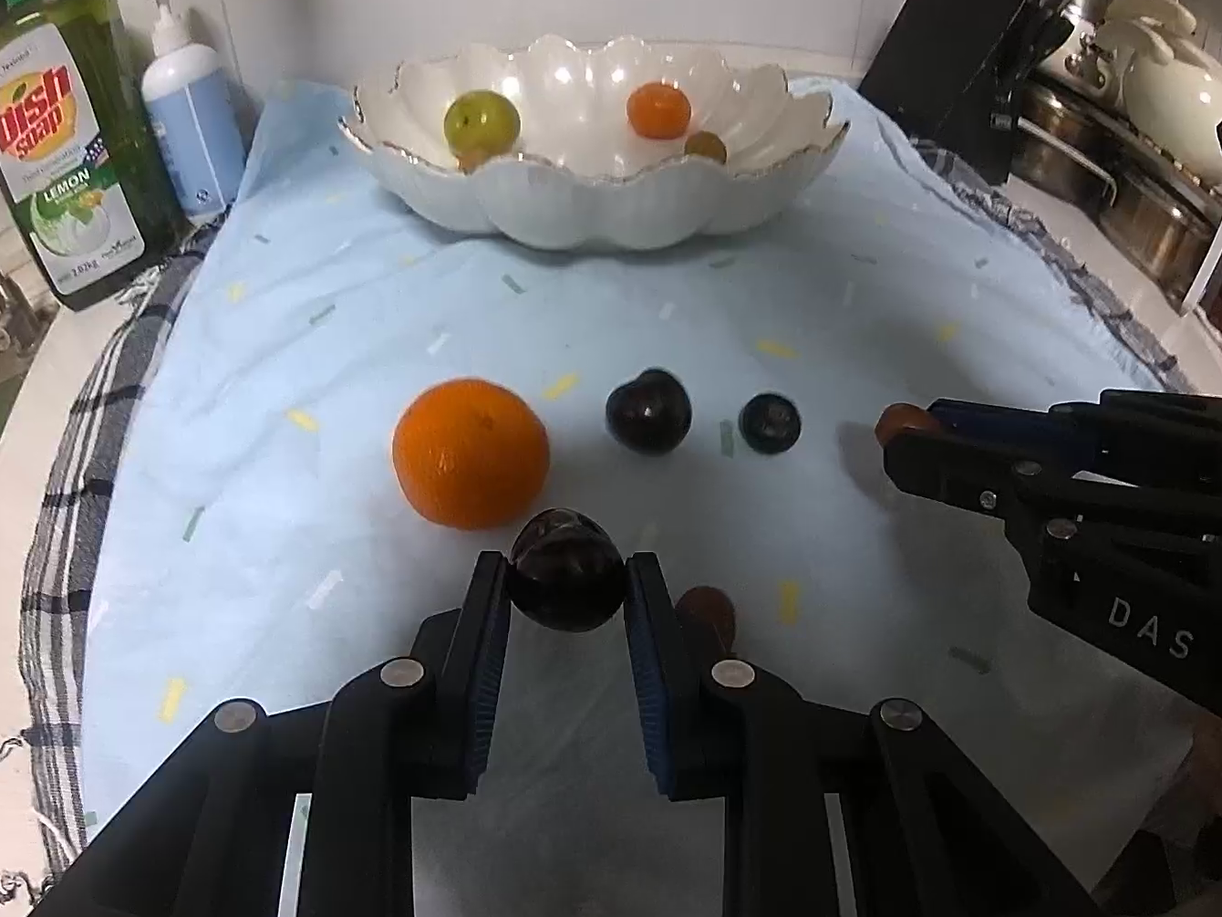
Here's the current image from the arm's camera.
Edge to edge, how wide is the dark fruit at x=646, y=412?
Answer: 2.7cm
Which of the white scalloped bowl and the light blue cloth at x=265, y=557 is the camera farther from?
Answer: The white scalloped bowl
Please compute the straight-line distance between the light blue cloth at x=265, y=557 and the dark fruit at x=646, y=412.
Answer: 13.1cm
